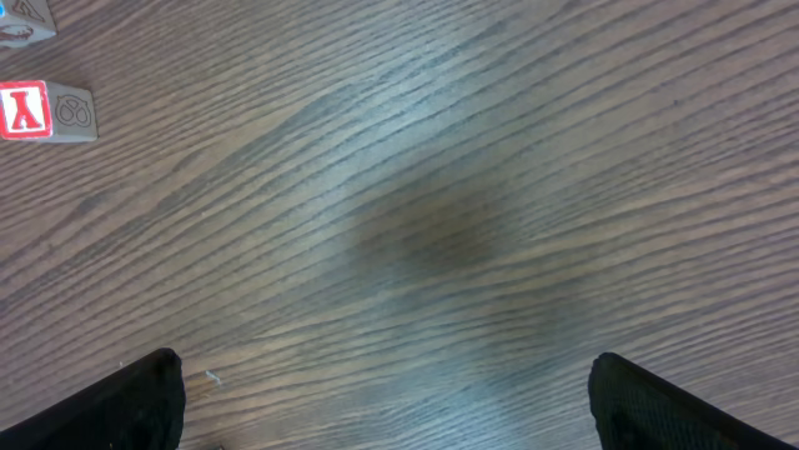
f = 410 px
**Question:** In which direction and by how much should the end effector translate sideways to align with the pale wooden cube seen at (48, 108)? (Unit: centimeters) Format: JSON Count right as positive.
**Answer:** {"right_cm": -18.8}

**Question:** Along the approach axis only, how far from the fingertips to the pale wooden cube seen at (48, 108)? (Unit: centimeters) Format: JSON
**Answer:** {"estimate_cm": 14.8}

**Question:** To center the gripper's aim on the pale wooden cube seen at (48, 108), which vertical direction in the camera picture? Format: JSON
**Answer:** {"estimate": "up"}

